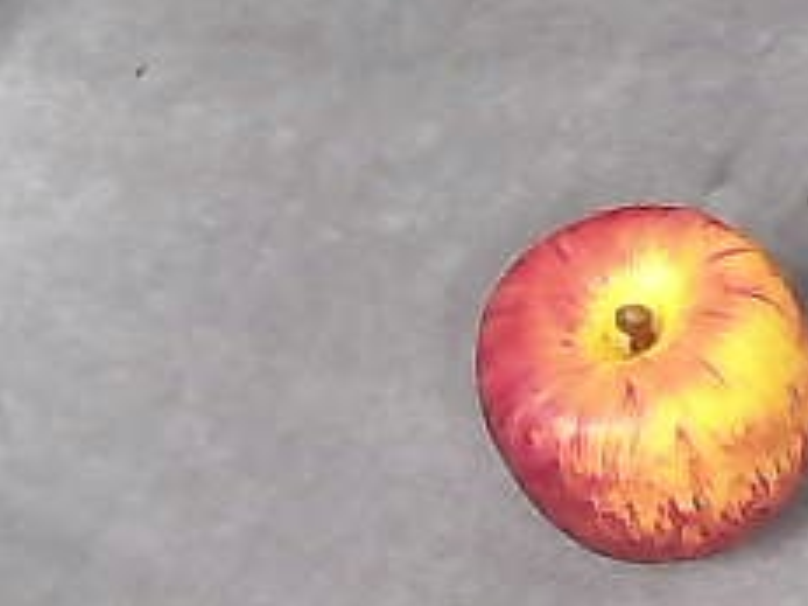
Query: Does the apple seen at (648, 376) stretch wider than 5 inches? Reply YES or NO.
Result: NO
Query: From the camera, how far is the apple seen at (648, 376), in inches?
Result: About 12.4 inches from the camera.
